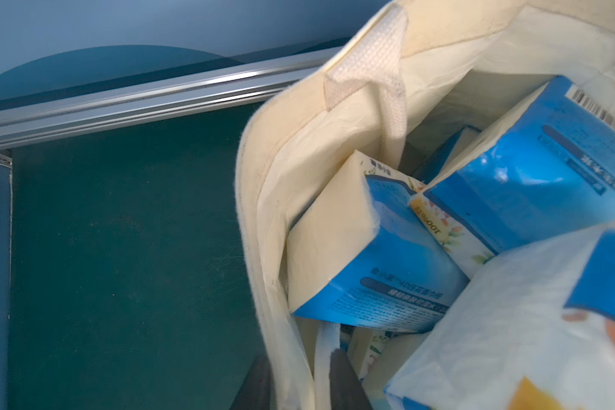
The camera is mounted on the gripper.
[request] Wrist camera view: which way, up or down, to aim the gripper at the silver rail at 115,99? Reply in plain English.
[reply] Seen from the hand camera, aiming at the silver rail at 115,99 calls for a shift up.
[request] Tell me how far the end effector's fingertips are from the cream canvas bag at 470,28. Reply in plain English.
[reply] Distance from the claw tips to the cream canvas bag at 470,28 is estimated at 14.2 cm.
[request] How far to the left or right of where the gripper is pointing is the silver rail at 115,99? Reply in plain English.
[reply] Measured sideways from the fingers, the position of the silver rail at 115,99 is 22.9 cm left.
[request] how much further does the gripper need to advance to be level with the silver rail at 115,99
Reply in plain English.
[reply] Moving straight along its axis, the tool tip reaches the level of the silver rail at 115,99 after 30.0 cm.
